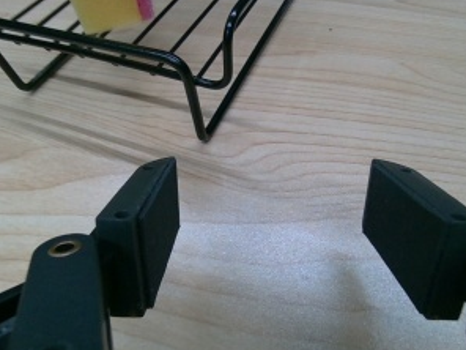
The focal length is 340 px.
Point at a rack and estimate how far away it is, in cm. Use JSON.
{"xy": [161, 60], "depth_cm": 11.8}
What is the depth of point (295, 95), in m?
0.17
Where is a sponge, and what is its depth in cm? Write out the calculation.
Position in the image: (110, 3)
Endpoints: (74, 8), (151, 8)
Size in the image = 151 - 74 = 77 px
Actual size ≈ 3.1 cm
Distance = focal length * actual size / size in the image = 340 * 3.1 / 77 = 13.7 cm
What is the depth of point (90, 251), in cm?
6.4
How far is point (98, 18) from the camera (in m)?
0.14
